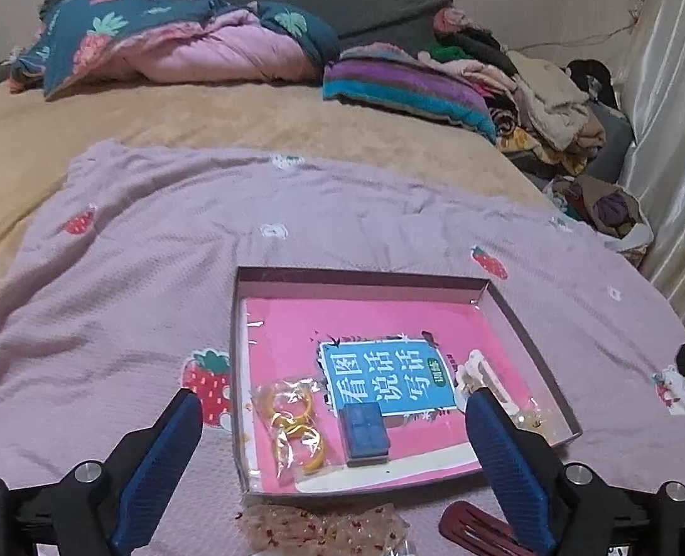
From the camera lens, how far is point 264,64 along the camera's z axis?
3.599 ft

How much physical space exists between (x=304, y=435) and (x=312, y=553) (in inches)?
3.98

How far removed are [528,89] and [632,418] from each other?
170.7cm

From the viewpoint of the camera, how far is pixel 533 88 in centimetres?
156.0

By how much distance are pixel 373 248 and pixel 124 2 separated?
118.4 cm

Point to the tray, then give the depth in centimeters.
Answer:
(395, 319), 41.5 centimeters

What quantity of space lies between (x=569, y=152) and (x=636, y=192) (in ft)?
1.384

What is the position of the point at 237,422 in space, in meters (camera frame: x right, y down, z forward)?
(-0.074, 0.101, 0.252)

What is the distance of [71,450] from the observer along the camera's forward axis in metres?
0.217

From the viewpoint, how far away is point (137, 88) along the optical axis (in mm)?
955

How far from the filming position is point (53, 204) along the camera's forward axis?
42.8 centimetres

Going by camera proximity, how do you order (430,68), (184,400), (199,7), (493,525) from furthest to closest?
(430,68) → (199,7) → (493,525) → (184,400)

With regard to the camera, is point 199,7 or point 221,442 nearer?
point 221,442

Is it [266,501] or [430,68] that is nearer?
[266,501]

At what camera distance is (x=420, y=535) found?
0.235 m

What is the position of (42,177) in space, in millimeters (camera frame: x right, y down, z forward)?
(-510, -179, 499)

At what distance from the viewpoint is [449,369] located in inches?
14.60

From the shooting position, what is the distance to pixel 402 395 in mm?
335
